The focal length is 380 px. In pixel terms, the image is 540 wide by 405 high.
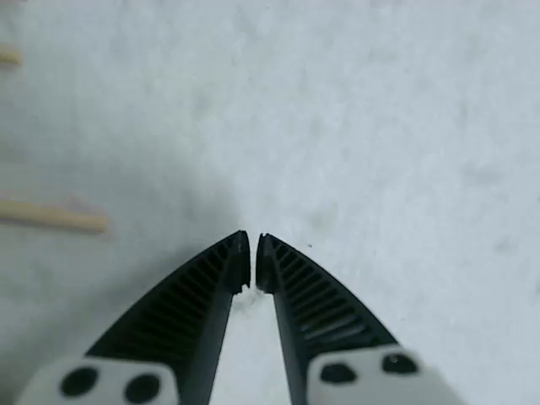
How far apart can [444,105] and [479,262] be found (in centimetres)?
7.1

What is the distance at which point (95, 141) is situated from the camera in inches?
4.68

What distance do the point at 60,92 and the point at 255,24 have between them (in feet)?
0.22

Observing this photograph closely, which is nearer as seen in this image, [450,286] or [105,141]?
[105,141]

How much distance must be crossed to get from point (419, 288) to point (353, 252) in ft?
0.12

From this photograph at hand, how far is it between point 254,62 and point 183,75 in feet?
0.08

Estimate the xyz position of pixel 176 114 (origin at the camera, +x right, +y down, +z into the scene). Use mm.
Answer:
(-33, -29, 127)

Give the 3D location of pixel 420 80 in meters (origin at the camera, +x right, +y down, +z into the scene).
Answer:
(0.059, -0.050, 0.157)

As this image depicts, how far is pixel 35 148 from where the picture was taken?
114mm

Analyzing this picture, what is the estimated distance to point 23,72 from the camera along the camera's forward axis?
4.40 inches

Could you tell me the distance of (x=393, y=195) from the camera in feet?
0.51

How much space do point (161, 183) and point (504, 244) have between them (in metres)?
0.15

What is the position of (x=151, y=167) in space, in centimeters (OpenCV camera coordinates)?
(-4.1, -1.2, 12.5)

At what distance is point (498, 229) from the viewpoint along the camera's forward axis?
0.17 metres

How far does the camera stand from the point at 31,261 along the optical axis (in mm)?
114

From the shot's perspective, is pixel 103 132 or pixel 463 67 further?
pixel 463 67

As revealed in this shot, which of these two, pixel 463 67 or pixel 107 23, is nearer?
pixel 107 23

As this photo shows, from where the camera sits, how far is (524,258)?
0.18 meters

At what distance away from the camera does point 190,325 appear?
9.2 centimetres

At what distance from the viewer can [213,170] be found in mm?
131
